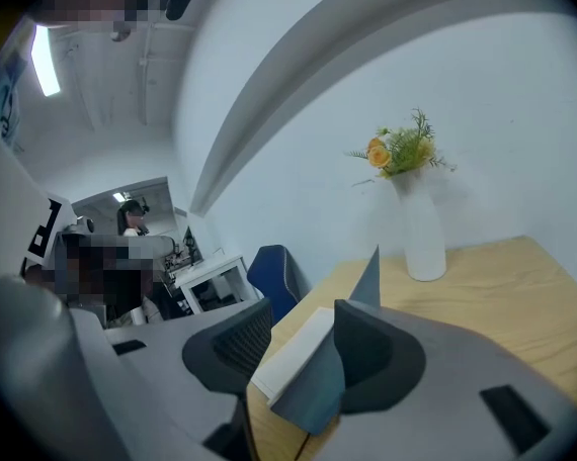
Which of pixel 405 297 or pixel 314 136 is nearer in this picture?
pixel 405 297

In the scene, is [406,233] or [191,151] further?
[191,151]

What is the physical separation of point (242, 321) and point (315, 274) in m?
0.677

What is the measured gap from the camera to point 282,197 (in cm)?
70.3

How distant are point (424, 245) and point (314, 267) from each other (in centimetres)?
51.0

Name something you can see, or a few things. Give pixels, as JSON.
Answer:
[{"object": "grey cover", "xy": [324, 388]}]

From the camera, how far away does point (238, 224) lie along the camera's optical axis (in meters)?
1.168

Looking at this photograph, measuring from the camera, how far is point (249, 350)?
80mm

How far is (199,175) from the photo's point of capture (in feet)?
3.475

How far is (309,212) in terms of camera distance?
617 mm

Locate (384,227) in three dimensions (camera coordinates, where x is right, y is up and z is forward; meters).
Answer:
(0.291, 0.006, 0.416)

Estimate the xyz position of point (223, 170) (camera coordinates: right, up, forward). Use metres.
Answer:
(-0.505, 0.454, 1.083)

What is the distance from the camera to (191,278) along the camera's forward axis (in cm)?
106.2

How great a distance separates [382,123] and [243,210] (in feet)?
3.022

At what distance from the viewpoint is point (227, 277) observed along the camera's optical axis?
1883mm

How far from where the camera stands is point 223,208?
1308mm

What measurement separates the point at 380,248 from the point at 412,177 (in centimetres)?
28.2

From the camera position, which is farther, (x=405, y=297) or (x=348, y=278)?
(x=348, y=278)
